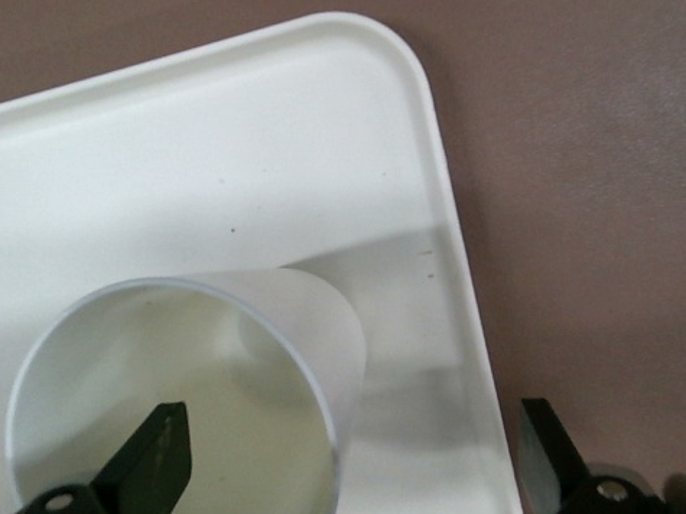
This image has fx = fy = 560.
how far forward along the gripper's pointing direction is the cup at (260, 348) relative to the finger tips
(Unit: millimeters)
39 mm
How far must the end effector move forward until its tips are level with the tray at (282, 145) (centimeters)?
4.4 cm
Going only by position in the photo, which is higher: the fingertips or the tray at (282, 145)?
the tray at (282, 145)
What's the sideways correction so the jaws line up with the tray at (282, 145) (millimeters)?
27 mm left
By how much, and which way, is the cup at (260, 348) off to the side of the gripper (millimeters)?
36 mm left
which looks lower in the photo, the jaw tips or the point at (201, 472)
the point at (201, 472)
